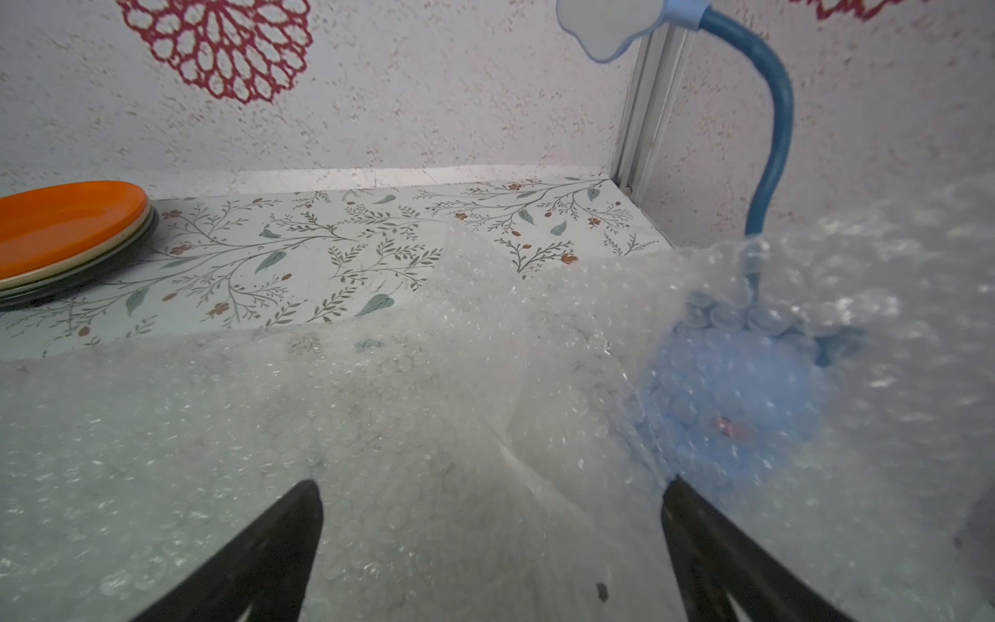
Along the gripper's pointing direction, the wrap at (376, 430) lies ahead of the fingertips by 85mm.
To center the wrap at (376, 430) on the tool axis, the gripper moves 68mm to the left and 60mm down.
